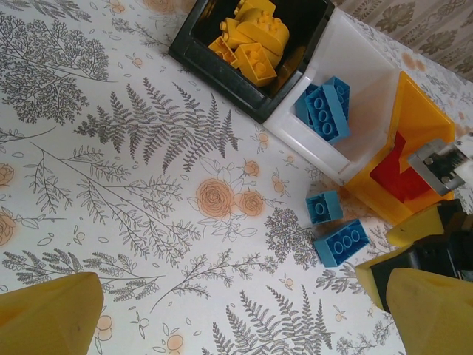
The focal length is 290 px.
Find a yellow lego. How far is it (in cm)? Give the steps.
Location: (256, 69)
Edge pixels: (243, 44), (265, 85)
Size in the image = sqrt((265 - 243)^2 + (85 - 44)^2) = 47 px
Real size ≈ 5.4 cm
Distance from the camera = focal length * real size / size in the image = 290 * 5.4 / 47 = 33.3 cm
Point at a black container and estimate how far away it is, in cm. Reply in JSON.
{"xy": [306, 18], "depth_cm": 37.0}
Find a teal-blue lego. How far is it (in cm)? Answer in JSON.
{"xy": [334, 248], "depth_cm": 31.0}
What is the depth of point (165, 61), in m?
0.31
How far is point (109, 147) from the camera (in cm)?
25.5
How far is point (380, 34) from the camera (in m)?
0.56
